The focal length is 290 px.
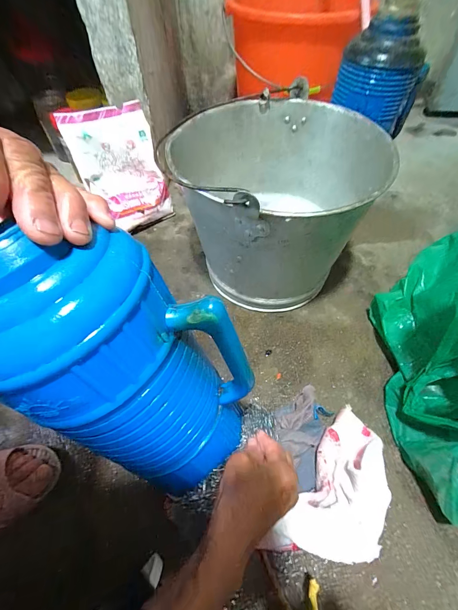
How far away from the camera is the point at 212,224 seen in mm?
380

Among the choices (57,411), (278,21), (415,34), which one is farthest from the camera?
(278,21)

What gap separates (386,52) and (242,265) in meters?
0.364

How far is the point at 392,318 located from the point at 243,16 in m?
0.607

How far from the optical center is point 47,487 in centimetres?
35.2

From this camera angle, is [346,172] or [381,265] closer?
[346,172]

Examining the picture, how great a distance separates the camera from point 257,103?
1.503 feet

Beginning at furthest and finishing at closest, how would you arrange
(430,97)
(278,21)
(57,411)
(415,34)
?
(430,97) → (278,21) → (415,34) → (57,411)

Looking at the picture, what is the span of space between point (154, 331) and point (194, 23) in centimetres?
102.0

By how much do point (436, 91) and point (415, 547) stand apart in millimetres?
1133

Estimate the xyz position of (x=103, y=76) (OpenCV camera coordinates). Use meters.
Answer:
(-0.220, -0.401, 0.504)

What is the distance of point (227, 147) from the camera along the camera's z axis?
50.8 cm

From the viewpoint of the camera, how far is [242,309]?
0.515 m

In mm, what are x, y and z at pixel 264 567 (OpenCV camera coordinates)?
(39, 291, 317)

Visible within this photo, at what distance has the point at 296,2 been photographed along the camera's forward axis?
0.629 meters

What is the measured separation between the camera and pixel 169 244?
618 millimetres

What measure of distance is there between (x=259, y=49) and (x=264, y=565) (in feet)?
2.876

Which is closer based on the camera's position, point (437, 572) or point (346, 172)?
point (437, 572)

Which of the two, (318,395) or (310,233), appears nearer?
(310,233)

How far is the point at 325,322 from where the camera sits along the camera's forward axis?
0.498 meters

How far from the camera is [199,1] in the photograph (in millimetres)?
718

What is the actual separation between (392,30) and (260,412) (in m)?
0.538

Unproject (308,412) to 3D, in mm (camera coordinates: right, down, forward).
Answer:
(107, 146, 387)
